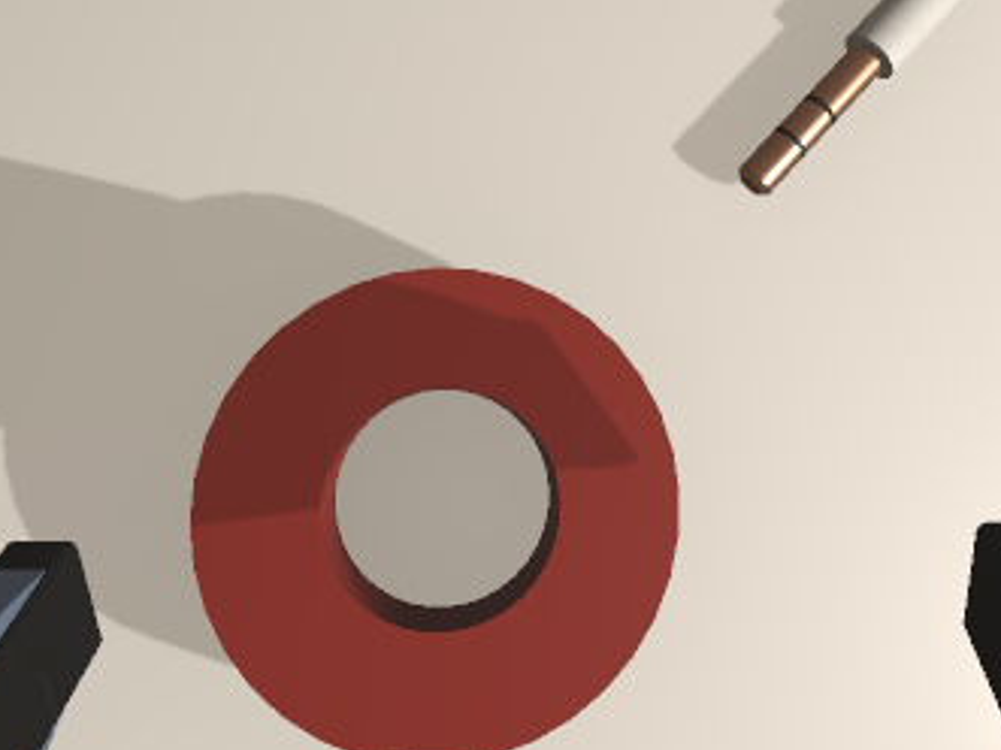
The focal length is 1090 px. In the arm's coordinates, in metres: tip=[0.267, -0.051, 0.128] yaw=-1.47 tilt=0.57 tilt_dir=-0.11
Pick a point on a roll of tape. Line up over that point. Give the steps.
Roll of tape: at (382, 642)
Where the gripper would land: (510, 539)
Gap right in the image ≈ -0.017 m
Gap up in the image ≈ -0.010 m
Image right, in the arm's axes = (cos(yaw), sin(yaw)) = (cos(-1.47), sin(-1.47)) = (0.101, -0.995)
Image up, in the arm's axes = (-sin(yaw), cos(yaw)) = (0.995, 0.101)
Move = gap right × image right + gap up × image up = -0.017 × (0.101, -0.995) + (-0.010) × (0.995, 0.101) = (-0.012, 0.016) m
New position = tip + move = (0.267, -0.051) + (-0.012, 0.016) = (0.255, -0.035) m
Length of the move = √((-0.012)² + 0.016²) = 0.02000 m
Already lined up (within 0.02 m)? 0.02000 ≥ 0.02, so no
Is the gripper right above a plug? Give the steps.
Plug: at (872, 52)
Where the gripper would land: (510, 539)
Gap right in the image ≈ 0.059 m
Gap up in the image ≈ 0.075 m
Image right, in the arm's axes = (cos(yaw), sin(yaw)) = (cos(-1.47), sin(-1.47)) = (0.101, -0.995)
Image up, in the arm's axes = (-sin(yaw), cos(yaw)) = (0.995, 0.101)
Move = gap right × image right + gap up × image up = 0.059 × (0.101, -0.995) + 0.075 × (0.995, 0.101) = (0.081, -0.051) m
New position = tip + move = (0.267, -0.051) + (0.081, -0.051) = (0.348, -0.102) m
Length of the move = √(0.081² + (-0.051)²) = 0.096 m
Lined up (within 0.02 m)? 0.096 ≥ 0.02, so no
